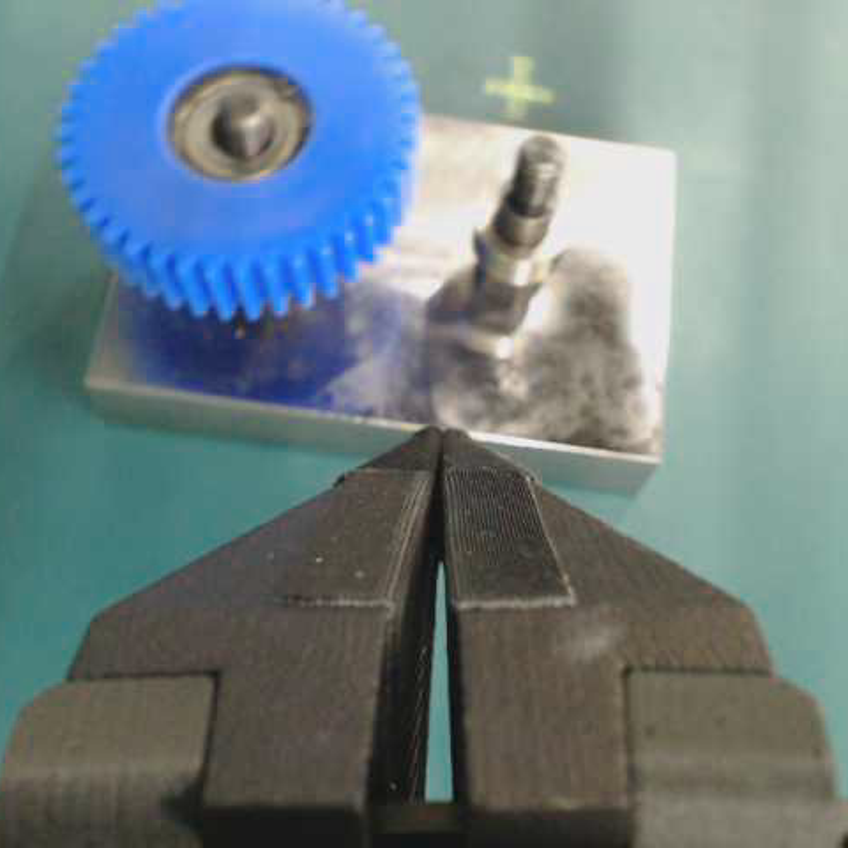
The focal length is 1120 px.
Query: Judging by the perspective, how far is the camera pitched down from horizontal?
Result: Roughly 66°
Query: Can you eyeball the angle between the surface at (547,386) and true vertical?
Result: Roughly 89°
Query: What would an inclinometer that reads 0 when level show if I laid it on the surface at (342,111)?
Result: Roughly 10°
